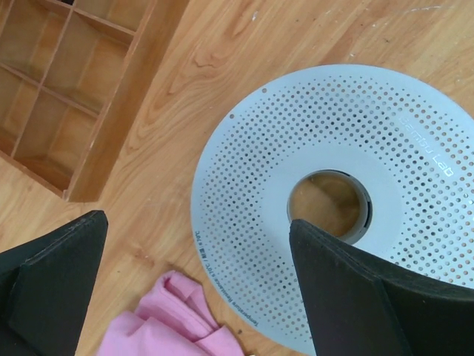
the pink cloth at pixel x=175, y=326 z-depth: 12.1 in.
fingertip advance needed to reach the grey perforated spool: 3.0 in.
the grey perforated spool left-right relation to gripper: Right.
the pink cloth left-right relation to gripper: Left.
